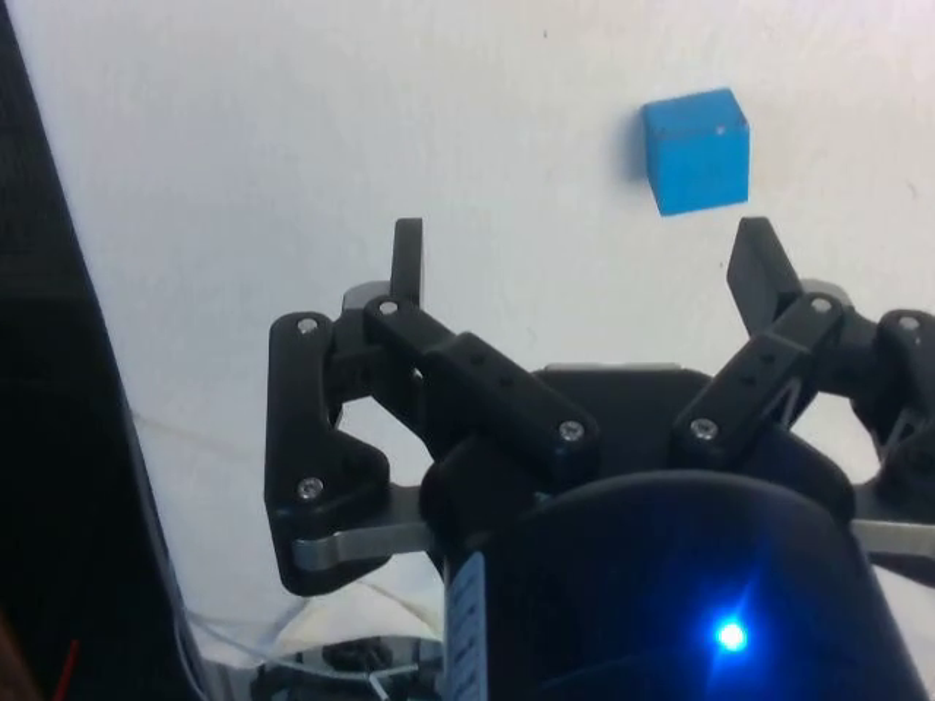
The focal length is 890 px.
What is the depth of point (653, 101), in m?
0.523
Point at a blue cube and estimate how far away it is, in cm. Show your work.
Location: (697, 151)
Endpoints: (688, 95), (708, 208)
Apparent span = sqrt((708 - 688)**2 + (208 - 95)**2) = 115 px
True span ~ 6.6 cm
Distance from the camera = focal length * true span / apparent span = 890 * 6.6 / 115 = 51.1 cm
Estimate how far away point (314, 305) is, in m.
0.619
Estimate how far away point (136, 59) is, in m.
0.503
